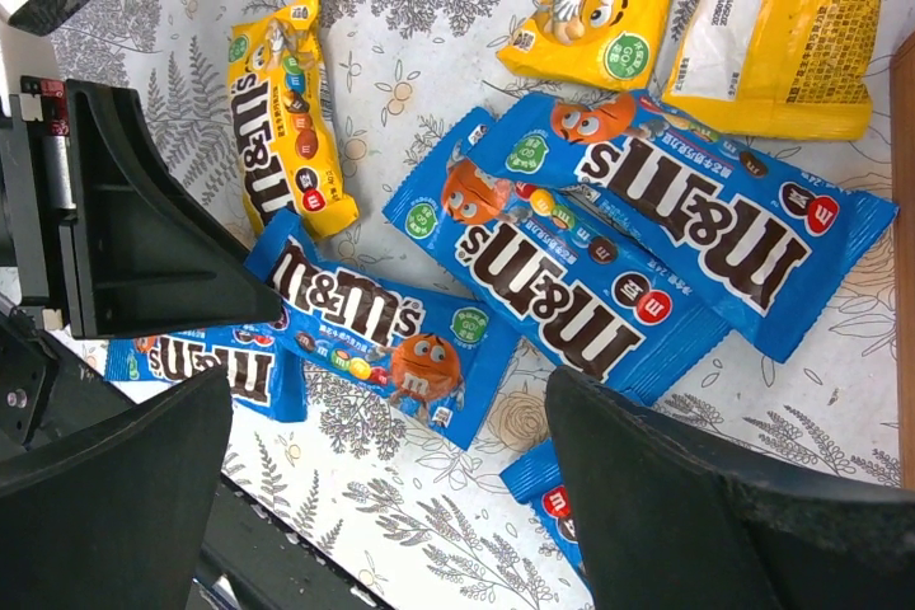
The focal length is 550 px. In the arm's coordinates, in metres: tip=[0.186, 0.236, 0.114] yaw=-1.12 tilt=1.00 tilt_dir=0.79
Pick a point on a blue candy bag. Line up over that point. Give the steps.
Blue candy bag: pixel (413, 342)
Where the gripper would land: (496, 362)
Offset right in the picture ≈ -0.034 m
Offset up in the picture ≈ 0.009 m
Picture right, in the arm's axes = (cos(yaw), sin(yaw)) = (cos(-1.12), sin(-1.12)) = (0.436, -0.900)
Picture up, in the arm's axes = (-sin(yaw), cos(yaw)) = (0.900, 0.436)
Move = offset right * picture right + offset up * picture up = -0.034 * (0.436, -0.900) + 0.009 * (0.900, 0.436) = (-0.007, 0.035) m
New position = tip + move = (0.186, 0.236) + (-0.007, 0.035) = (0.179, 0.271) m
Distance to move = sqrt((-0.007)^2 + 0.035^2) = 0.036 m
Lined up to begin with (within 0.02 m)? 0.036 >= 0.02, so no
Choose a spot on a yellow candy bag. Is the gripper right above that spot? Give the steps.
Yellow candy bag: pixel (278, 88)
Where the gripper would land: (496, 362)
Offset right in the picture ≈ -0.098 m
Offset up in the picture ≈ 0.132 m
Picture right, in the arm's axes = (cos(yaw), sin(yaw)) = (cos(-1.12), sin(-1.12)) = (0.436, -0.900)
Picture up, in the arm's axes = (-sin(yaw), cos(yaw)) = (0.900, 0.436)
Move = offset right * picture right + offset up * picture up = -0.098 * (0.436, -0.900) + 0.132 * (0.900, 0.436) = (0.076, 0.146) m
New position = tip + move = (0.186, 0.236) + (0.076, 0.146) = (0.262, 0.382) m
Distance to move = sqrt(0.076^2 + 0.146^2) = 0.165 m
Lined up (within 0.02 m)? 0.165 >= 0.02, so no
